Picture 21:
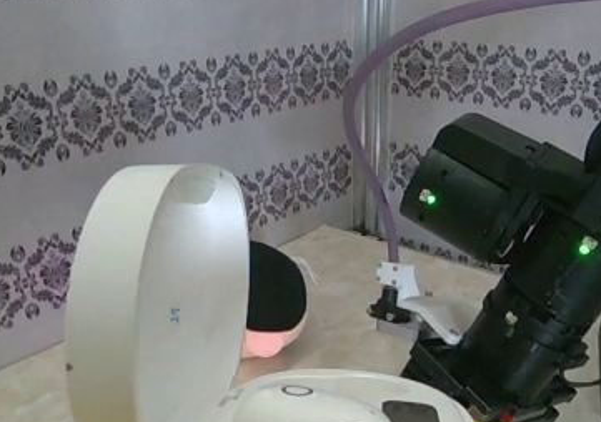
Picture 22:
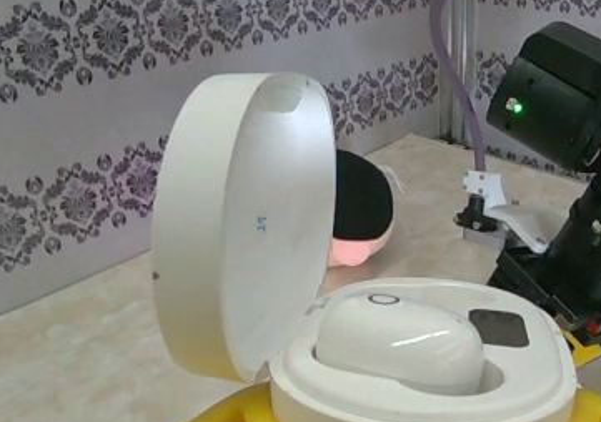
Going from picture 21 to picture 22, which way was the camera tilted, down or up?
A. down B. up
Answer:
A
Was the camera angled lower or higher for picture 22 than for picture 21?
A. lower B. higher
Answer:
A
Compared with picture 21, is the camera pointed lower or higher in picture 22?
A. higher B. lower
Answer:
B
